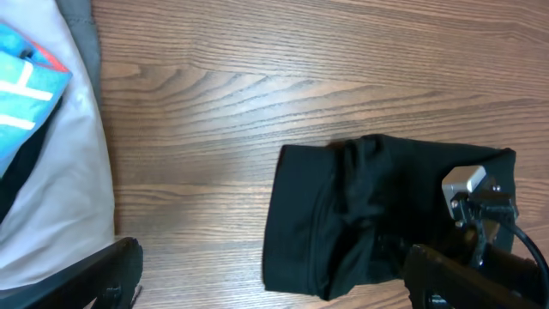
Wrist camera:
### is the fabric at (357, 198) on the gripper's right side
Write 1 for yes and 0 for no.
1

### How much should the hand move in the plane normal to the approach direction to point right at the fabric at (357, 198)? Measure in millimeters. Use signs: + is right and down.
(99, 122)

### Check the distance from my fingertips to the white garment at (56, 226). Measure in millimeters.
221

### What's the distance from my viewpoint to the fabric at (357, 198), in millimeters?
335

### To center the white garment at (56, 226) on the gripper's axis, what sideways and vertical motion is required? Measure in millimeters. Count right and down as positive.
(-178, 79)

